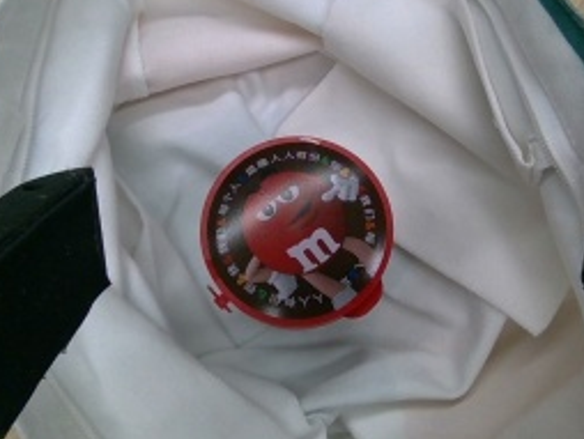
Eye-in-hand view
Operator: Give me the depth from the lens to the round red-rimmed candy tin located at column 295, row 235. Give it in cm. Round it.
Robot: 16
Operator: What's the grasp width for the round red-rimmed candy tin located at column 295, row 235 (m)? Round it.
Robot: 0.06
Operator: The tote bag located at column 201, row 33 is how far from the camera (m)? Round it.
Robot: 0.25
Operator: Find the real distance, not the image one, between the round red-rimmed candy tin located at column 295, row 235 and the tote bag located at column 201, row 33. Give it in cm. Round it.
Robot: 13
